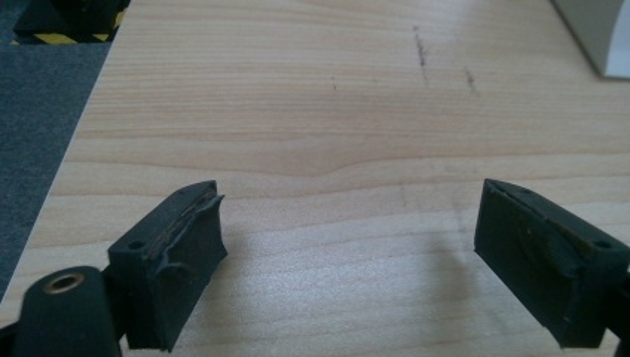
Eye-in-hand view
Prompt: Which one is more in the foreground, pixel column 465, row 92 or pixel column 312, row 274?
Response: Pixel column 312, row 274.

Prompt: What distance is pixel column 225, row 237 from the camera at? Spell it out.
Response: Four inches.

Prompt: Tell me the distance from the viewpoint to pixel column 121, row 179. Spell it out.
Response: Five inches.

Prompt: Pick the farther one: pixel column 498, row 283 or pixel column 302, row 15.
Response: Pixel column 302, row 15.

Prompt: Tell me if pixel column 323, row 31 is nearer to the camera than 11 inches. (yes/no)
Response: Yes.

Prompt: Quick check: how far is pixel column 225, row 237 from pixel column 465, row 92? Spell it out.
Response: Five inches.

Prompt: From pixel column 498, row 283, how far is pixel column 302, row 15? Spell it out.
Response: Six inches.

